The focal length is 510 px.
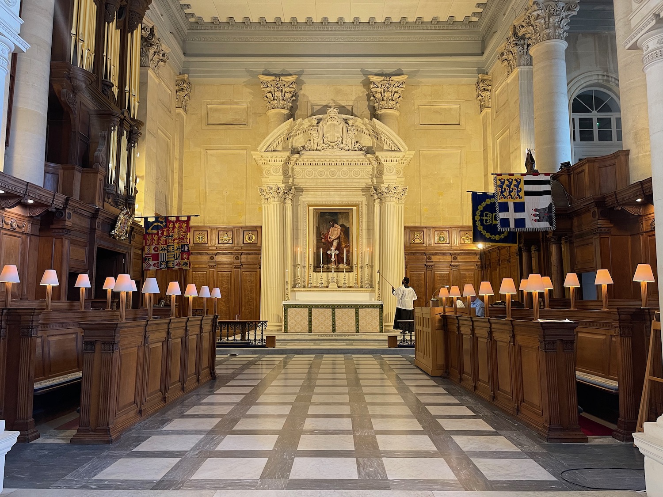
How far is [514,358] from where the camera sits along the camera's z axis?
5629 mm

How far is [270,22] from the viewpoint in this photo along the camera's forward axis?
61.1 ft

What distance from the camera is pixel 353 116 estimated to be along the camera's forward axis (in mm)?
17469

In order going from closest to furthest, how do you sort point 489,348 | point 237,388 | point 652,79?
point 652,79 → point 489,348 → point 237,388

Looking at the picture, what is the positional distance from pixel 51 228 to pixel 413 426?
8220 mm

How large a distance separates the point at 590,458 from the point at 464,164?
600 inches

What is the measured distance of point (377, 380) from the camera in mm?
8320

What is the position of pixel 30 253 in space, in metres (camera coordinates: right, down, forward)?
(-5.71, 0.09, 9.70)

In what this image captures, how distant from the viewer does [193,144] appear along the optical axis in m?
18.7

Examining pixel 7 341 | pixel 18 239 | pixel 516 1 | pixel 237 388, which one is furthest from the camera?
pixel 516 1

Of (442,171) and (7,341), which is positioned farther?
(442,171)

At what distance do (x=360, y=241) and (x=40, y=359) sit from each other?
464 inches

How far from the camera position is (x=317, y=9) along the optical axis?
1781cm

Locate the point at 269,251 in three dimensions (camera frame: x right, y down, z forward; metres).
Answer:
(-2.01, 0.09, 16.64)

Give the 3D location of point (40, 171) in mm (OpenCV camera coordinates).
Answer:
(-5524, -1470, 9719)

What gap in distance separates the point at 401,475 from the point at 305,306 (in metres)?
11.1

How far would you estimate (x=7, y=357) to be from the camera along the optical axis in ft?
16.0

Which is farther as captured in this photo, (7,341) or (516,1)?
(516,1)

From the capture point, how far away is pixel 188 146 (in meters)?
18.7

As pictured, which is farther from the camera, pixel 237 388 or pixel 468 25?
pixel 468 25

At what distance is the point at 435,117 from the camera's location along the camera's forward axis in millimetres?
18781

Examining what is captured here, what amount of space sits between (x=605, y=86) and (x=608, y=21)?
6.31ft

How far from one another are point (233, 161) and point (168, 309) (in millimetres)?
7816
